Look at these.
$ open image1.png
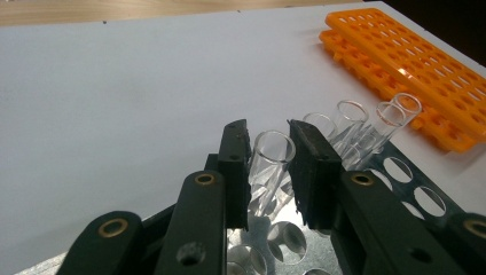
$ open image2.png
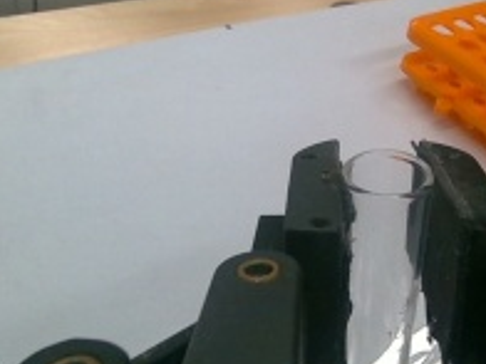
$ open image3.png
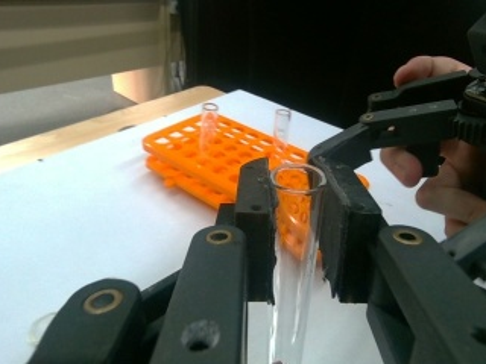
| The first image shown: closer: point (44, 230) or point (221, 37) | point (44, 230) |
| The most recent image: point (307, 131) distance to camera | 55.3 cm |
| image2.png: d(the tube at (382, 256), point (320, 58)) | 33.3 cm |
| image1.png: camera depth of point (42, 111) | 21.3 cm |
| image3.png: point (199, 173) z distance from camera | 35.0 cm |
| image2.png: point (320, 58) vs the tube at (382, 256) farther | point (320, 58) |
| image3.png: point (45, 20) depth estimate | 137.7 cm |
